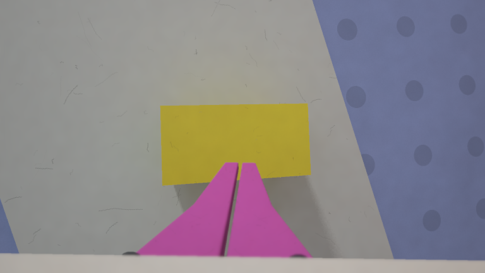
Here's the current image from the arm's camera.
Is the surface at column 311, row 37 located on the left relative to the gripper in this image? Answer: no
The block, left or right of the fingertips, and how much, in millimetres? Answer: left: 6 mm
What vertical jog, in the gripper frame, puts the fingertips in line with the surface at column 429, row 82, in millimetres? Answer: up: 2 mm
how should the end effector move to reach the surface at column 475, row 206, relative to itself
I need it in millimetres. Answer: right: 176 mm, down: 91 mm and forward: 99 mm
